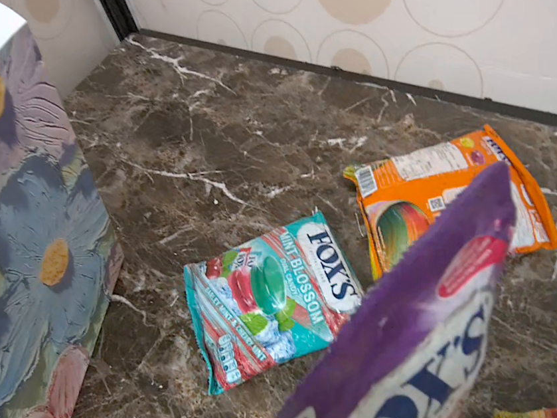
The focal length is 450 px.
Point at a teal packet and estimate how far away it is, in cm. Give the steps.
Location: (274, 297)
Edge pixels: (195, 332), (350, 268)
Span in pixels = sqrt((350 - 195)**2 + (332 - 268)**2) = 168 px
Actual span ~ 14.6 cm
Depth = focal length * actual span / span in pixels = 450 * 14.6 / 168 = 39.1 cm
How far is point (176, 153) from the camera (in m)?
0.569
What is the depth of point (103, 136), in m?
0.626
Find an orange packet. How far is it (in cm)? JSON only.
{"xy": [407, 187], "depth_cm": 40.7}
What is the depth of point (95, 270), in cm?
42.9
